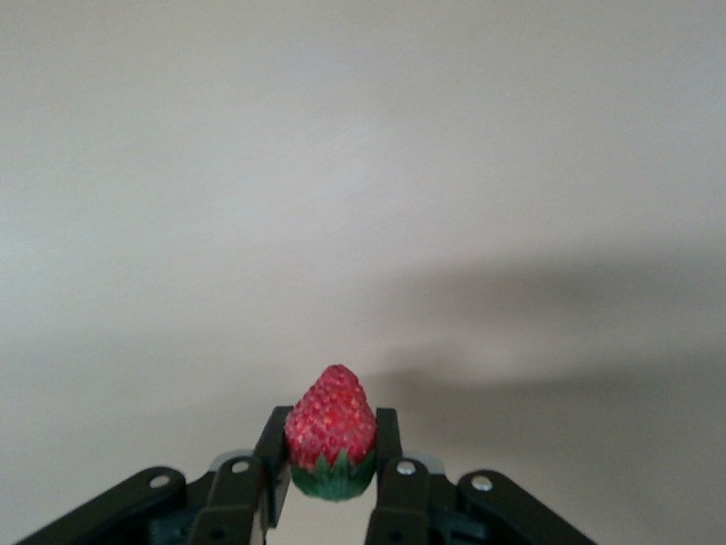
**More than 0.37 m between the camera and the surface at (632, 396)? Reply YES or NO.**
NO

**More than 0.1 m between the camera and the surface at (89, 126)? Reply YES or NO.**
YES

**More than 0.4 m between the camera and the surface at (33, 31)? Reply YES or NO.**
NO

**More than 0.3 m between the camera and the surface at (422, 46)? Reply YES or NO.**
NO

**More than 0.07 m between the camera and the surface at (362, 437)? Reply YES or NO.**
YES

**More than 0.09 m between the camera and the surface at (692, 300)? Reply YES or NO.**
YES

**the depth at the surface at (621, 479)? Answer in m.**
around 0.203 m

